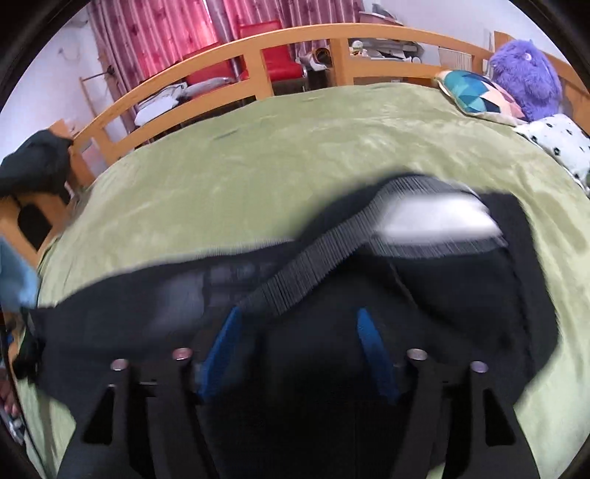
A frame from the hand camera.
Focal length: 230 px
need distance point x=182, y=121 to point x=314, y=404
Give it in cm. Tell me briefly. Between point x=182, y=121 and point x=314, y=404, the distance is 86.3cm.
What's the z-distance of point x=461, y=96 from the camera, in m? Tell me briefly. Point x=461, y=96 sits 0.440m from the camera.
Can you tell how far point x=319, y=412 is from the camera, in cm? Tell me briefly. Point x=319, y=412 appears at a camera distance of 11.9cm.
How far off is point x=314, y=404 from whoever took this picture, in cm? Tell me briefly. Seen from the camera, point x=314, y=404 lies at a depth of 12.2cm.
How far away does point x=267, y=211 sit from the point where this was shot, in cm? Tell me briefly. From the viewpoint of this photo, point x=267, y=211 is 29.2cm away.
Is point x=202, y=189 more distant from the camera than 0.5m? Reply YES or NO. NO
